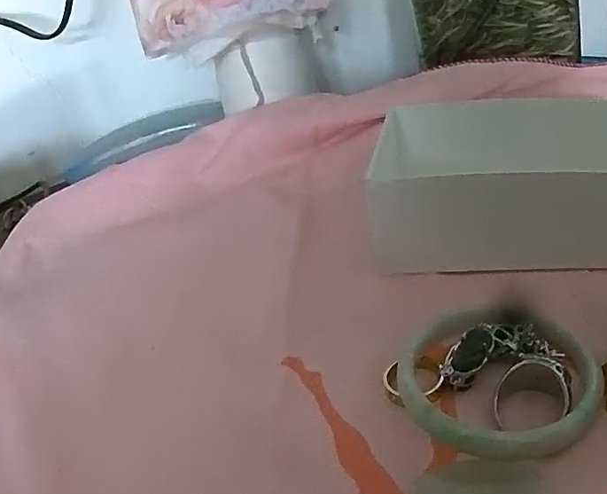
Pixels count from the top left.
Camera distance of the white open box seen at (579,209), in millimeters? 196 millimeters.
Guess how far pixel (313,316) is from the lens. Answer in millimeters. 228 millimeters.
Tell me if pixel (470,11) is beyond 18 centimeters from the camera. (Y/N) Y.
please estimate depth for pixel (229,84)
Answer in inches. 15.0 inches.
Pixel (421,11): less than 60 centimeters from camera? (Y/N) Y.
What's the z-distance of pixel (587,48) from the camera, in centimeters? 41.4 centimeters.
